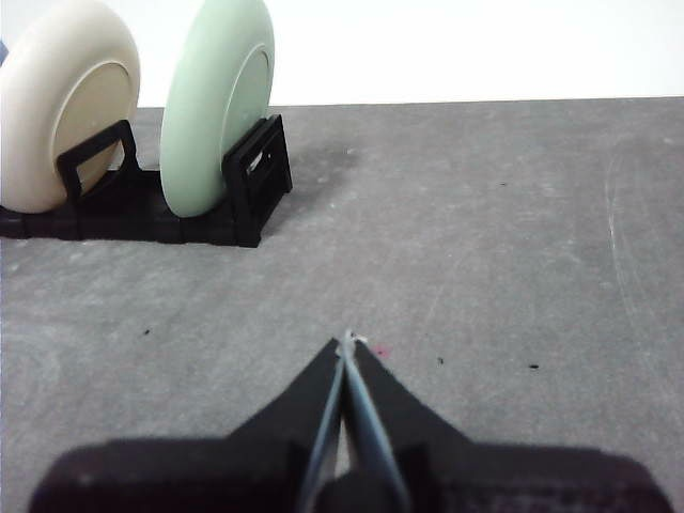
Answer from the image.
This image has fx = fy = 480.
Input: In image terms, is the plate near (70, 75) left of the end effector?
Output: yes
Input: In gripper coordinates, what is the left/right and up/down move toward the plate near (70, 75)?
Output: 21.3cm to the left, 6.7cm up
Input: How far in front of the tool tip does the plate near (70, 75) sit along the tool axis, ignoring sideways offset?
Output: 27.9cm
